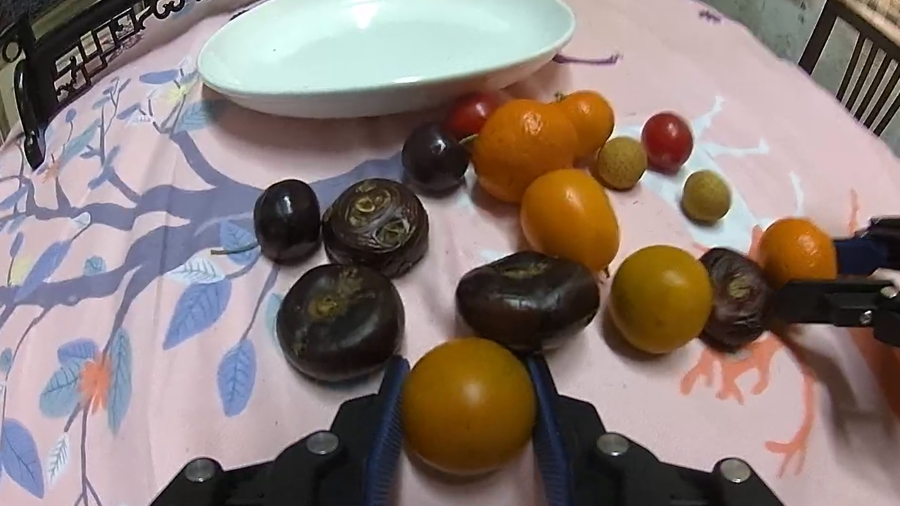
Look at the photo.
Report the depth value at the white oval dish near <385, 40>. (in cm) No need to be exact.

27

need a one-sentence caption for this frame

A gripper holds a round orange-yellow fruit among other small fruits and dark, rounded items, with an empty dish behind them.

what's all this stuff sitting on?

A table with a printed pink cloth

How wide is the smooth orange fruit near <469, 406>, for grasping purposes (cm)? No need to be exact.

3

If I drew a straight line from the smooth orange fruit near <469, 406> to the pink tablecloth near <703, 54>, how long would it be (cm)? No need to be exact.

37

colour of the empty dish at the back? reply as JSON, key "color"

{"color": "white"}

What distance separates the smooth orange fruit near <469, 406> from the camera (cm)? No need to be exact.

9

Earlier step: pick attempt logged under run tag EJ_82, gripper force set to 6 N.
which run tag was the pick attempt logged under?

The pick attempt was logged under run tag EJ_82.

